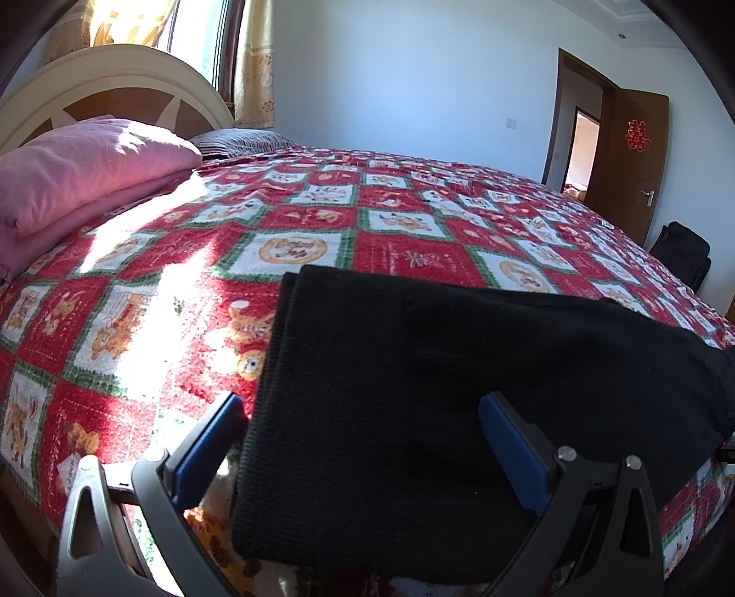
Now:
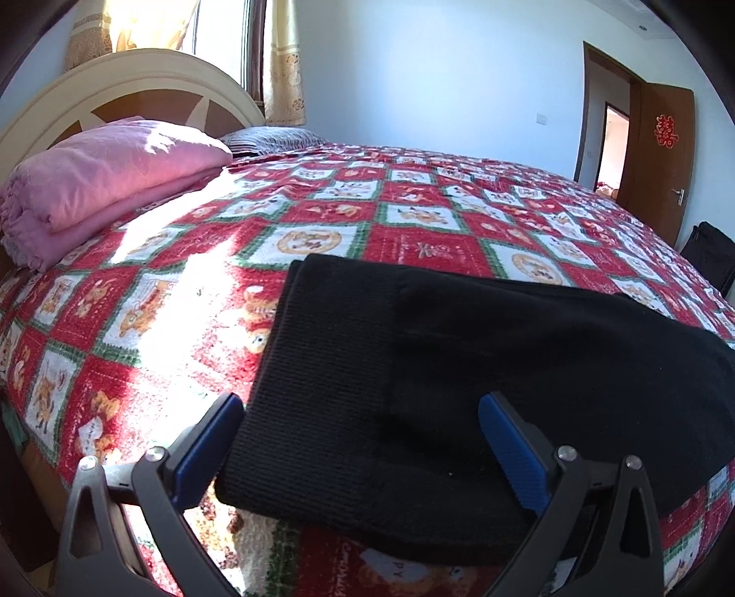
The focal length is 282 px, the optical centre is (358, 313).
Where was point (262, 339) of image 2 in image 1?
[255, 363]
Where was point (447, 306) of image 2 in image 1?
[456, 322]
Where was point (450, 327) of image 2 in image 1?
[461, 345]
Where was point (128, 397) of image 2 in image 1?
[109, 431]
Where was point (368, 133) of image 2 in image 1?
[336, 136]
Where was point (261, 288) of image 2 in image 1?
[246, 303]
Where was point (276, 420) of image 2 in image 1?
[292, 460]
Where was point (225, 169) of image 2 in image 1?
[195, 171]
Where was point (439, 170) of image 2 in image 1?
[413, 174]
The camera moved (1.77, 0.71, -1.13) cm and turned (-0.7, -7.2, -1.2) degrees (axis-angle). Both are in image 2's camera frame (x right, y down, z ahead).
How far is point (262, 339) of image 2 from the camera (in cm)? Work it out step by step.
In image 1: (255, 363)
Lens distortion: small
Corrected for the turn = (255, 363) rotated by (0.7, 7.2, 1.2) degrees = (293, 356)
Disparity in x = 293 - 262 = 31 px
Pixels from centre = 293 - 358 = -65 px
Depth = (focal length × move right - pixels from centre × move ahead) / disparity = (282 × 1.77 - (-65) × (-1.13)) / 31 = (499.14 - 73.45) / 31 = 425.69 / 31 = 13.7 cm
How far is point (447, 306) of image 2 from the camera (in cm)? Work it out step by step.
In image 1: (456, 322)
Lens distortion: small
Corrected for the turn = (456, 322) rotated by (0.7, 7.2, 1.2) degrees = (498, 321)
Disparity in x = 498 - 447 = 51 px
Pixels from centre = 498 - 358 = 140 px
Depth = (focal length × move right - pixels from centre × move ahead) / disparity = (282 × 1.77 - 140 × (-1.13)) / 51 = (499.14 - (-158.2)) / 51 = 657.34 / 51 = 12.9 cm
